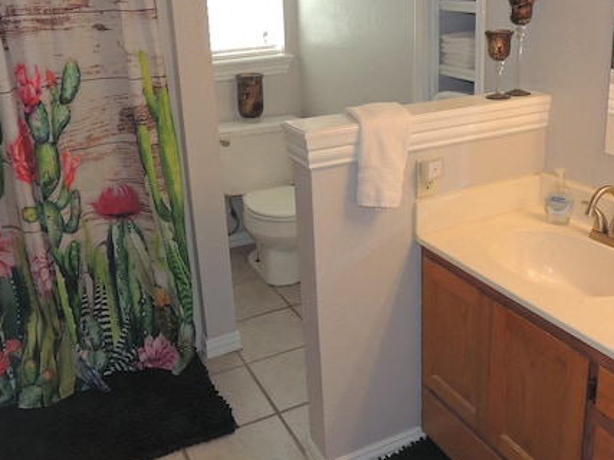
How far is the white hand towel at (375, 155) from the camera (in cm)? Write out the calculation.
Edge pixels: (377, 102), (389, 209)
Physical span ≈ 29.7 cm
Span in the image = √((389 − 377)² + (209 − 102)²) = 108 px
Focal length ≈ 650 px
Distance from the camera = focal length × physical span / span in the image = 650 × 29.7 / 108 = 178.8 cm
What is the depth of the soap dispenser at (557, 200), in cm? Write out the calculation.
Edge pixels: (563, 168), (556, 224)
Physical span ≈ 17.3 cm
Span in the image = √((563 − 556)² + (224 − 168)²) = 56 px
Distance from the camera = focal length × physical span / span in the image = 650 × 17.3 / 56 = 200.8 cm
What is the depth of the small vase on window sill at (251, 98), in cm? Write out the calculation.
Edge pixels: (248, 72), (250, 119)
Physical span ≈ 26.4 cm
Span in the image = √((250 − 248)² + (119 − 72)²) = 47 px
Distance from the camera = focal length × physical span / span in the image = 650 × 26.4 / 47 = 365.1 cm
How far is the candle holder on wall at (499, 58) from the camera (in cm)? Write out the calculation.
Edge pixels: (498, 28), (498, 100)
Physical span ≈ 22.4 cm
Span in the image = 100 − 28 = 72 px
Distance from the camera = focal length × physical span / span in the image = 650 × 22.4 / 72 = 202.2 cm
